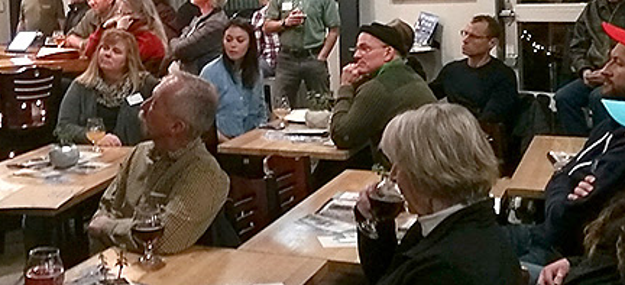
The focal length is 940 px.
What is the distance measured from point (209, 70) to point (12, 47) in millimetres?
3021

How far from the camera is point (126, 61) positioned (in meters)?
4.93

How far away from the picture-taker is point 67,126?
464cm

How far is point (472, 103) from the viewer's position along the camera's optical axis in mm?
6644

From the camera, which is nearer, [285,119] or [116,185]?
[116,185]

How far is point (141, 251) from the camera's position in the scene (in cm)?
280

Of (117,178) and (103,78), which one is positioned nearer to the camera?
(117,178)

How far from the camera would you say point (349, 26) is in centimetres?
800

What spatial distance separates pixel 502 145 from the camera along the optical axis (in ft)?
18.1

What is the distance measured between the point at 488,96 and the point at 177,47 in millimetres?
2178

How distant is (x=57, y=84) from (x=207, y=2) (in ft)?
4.36

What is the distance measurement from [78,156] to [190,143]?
4.50 ft

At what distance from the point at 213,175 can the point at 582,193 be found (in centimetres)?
128

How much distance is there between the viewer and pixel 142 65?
5.24m

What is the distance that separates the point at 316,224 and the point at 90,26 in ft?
19.0

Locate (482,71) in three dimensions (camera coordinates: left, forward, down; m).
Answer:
(-1.18, 6.64, -0.49)

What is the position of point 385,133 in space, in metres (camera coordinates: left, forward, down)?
(-0.18, 2.40, -0.02)

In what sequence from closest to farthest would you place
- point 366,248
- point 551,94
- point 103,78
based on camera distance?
1. point 366,248
2. point 103,78
3. point 551,94

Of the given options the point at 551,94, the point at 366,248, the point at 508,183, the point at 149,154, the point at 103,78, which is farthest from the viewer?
the point at 551,94

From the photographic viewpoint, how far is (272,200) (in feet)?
12.3

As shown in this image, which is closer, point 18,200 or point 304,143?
point 18,200

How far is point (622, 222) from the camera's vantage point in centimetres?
270

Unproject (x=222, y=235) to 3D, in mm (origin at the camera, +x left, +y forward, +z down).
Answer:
(297, 3075, 304)
